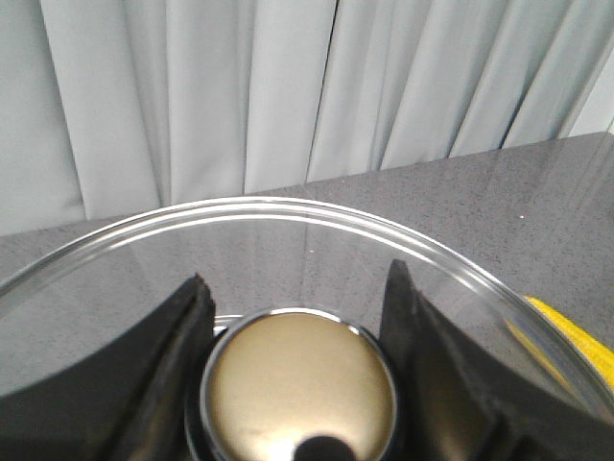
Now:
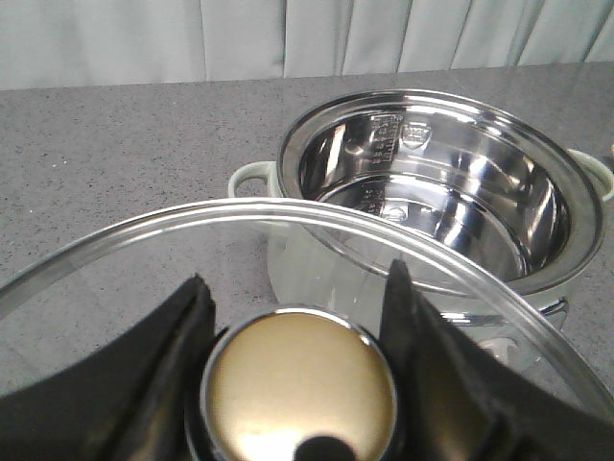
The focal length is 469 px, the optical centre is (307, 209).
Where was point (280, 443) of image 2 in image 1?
moved
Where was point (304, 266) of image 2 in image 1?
out of view
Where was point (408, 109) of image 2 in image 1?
hidden
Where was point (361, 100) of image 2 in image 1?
hidden
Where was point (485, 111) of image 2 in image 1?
hidden
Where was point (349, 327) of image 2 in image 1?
moved
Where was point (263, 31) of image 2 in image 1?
[41, 172]
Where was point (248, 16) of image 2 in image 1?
[13, 157]
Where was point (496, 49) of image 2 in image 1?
[356, 155]
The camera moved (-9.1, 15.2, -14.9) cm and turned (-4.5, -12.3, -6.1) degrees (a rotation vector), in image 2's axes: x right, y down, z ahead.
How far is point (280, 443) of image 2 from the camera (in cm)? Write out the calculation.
Match in image 1: it moved, so can't triangulate
Depth by eye ≈ 8.6 cm
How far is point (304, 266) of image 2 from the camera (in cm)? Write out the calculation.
Match in image 1: out of view, so can't triangulate
Depth by eye ≈ 31.6 cm
